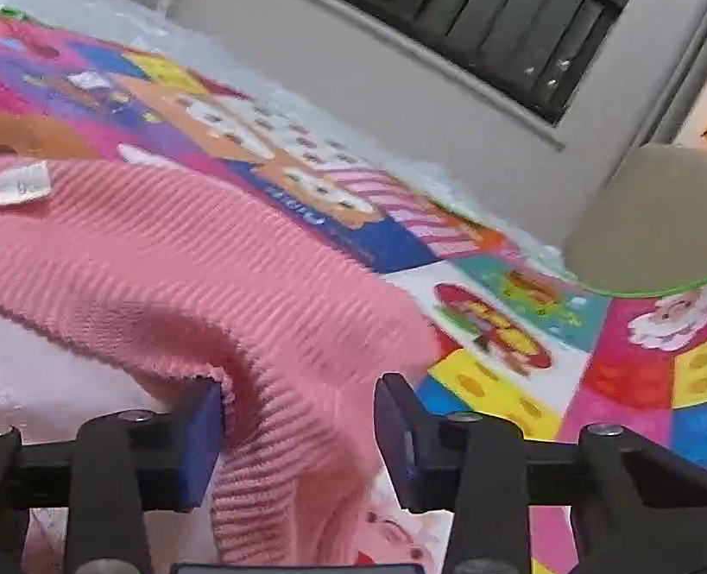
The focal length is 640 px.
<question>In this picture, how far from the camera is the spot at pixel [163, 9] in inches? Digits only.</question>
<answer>83.8</answer>
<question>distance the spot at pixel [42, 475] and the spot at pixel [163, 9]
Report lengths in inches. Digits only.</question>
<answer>93.8</answer>
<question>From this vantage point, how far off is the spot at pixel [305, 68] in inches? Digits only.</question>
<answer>85.8</answer>
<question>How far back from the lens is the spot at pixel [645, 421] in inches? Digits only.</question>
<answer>20.1</answer>
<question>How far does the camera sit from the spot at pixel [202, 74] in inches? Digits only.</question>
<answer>36.0</answer>
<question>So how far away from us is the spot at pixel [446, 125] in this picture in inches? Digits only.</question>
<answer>85.2</answer>
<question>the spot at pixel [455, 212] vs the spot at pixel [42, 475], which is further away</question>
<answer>spot at pixel [455, 212]</answer>
